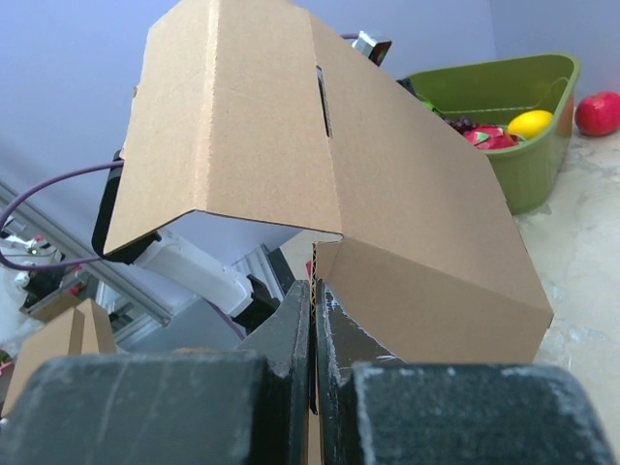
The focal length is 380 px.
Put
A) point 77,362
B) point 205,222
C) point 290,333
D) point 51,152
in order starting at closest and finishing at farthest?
point 77,362 → point 290,333 → point 51,152 → point 205,222

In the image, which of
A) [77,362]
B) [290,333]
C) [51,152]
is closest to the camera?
[77,362]

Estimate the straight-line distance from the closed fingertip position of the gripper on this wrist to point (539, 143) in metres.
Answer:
0.546

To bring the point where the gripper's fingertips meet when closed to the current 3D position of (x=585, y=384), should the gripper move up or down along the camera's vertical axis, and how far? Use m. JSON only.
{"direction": "down", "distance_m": 0.166}

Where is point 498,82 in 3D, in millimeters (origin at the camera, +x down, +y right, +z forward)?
(-315, 366, 765)

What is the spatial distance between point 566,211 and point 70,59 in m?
0.888

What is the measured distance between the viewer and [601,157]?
0.685m

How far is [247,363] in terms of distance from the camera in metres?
0.034

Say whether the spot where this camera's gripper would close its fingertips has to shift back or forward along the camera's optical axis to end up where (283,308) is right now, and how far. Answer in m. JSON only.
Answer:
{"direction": "back", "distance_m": 0.042}

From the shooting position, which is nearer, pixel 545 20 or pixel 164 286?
pixel 545 20

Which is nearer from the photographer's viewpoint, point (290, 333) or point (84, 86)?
point (290, 333)

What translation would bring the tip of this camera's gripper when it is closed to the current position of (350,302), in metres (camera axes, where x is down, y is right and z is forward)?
(0.011, 0.016, 0.021)

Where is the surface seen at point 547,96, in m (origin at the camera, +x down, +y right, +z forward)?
(-0.272, 0.440, 0.721)

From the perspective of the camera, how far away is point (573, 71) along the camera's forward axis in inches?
24.81

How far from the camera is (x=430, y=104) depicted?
2.833 ft

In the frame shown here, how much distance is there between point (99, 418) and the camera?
30mm

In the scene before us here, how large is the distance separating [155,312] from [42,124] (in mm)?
476

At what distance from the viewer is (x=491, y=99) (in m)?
0.799

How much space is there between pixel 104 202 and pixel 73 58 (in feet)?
1.196

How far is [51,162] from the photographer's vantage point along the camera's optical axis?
718 millimetres

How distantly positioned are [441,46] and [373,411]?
985 millimetres

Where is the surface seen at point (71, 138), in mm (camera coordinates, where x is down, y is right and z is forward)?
(-188, -463, 707)

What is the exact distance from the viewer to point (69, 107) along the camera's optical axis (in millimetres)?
680

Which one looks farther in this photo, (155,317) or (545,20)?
(155,317)

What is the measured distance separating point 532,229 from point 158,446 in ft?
2.412

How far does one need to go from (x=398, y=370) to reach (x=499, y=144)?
748 mm

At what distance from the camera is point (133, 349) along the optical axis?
954 millimetres
